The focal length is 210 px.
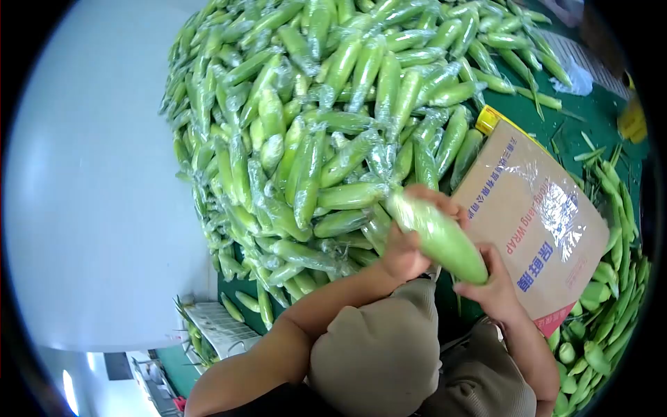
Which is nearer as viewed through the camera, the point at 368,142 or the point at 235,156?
the point at 368,142

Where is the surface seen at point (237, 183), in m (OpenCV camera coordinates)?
(-0.274, -0.075, 0.585)

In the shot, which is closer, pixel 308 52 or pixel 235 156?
pixel 308 52

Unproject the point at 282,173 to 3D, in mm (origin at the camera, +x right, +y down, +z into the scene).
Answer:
(-132, -94, 562)

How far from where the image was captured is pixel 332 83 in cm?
44.7

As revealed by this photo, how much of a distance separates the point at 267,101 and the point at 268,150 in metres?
0.122

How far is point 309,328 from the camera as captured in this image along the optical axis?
0.309 m

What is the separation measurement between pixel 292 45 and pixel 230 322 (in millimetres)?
1198

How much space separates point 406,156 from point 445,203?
34.7cm

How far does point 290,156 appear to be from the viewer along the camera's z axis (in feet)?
1.739

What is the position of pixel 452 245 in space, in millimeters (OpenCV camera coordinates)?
(153, 47, 236)

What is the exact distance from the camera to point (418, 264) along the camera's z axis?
27.8cm

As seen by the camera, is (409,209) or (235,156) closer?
(409,209)

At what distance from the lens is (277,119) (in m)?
0.482

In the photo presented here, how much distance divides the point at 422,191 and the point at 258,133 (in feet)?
1.580

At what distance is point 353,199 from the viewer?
46.3 centimetres

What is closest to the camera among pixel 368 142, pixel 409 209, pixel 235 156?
pixel 409 209

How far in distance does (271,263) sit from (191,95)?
2.439ft

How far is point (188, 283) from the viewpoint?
48.26 inches

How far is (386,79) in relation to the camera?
0.424 meters

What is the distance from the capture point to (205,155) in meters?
0.712

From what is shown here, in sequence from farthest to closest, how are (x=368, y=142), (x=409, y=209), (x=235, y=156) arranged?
(x=235, y=156) > (x=368, y=142) > (x=409, y=209)

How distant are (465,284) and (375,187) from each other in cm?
24.9
